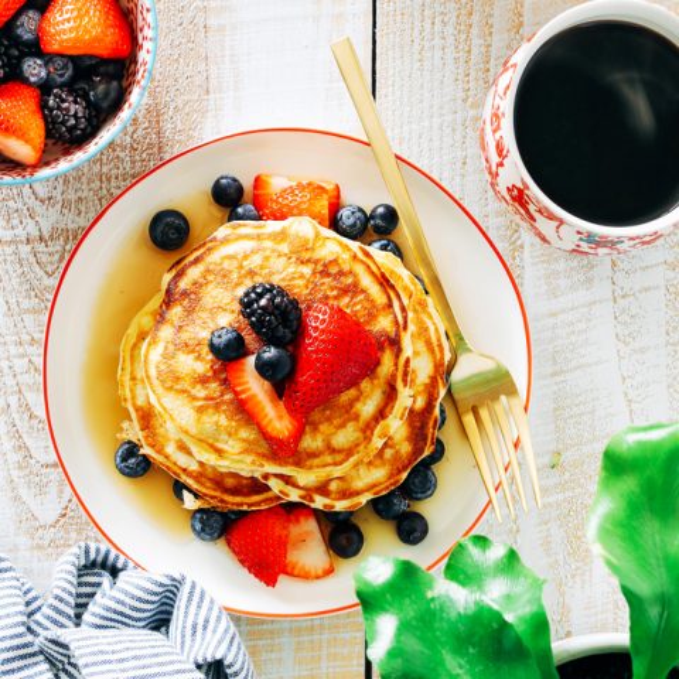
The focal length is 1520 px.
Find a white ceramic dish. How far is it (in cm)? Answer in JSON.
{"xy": [362, 188], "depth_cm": 65.5}
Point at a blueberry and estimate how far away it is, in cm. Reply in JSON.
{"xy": [169, 229], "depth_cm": 64.4}
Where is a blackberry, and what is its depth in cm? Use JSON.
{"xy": [270, 313], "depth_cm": 59.9}
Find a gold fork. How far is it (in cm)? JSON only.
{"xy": [471, 369], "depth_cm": 64.3}
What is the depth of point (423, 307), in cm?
64.2
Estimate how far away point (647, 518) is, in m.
0.468
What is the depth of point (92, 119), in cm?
62.6
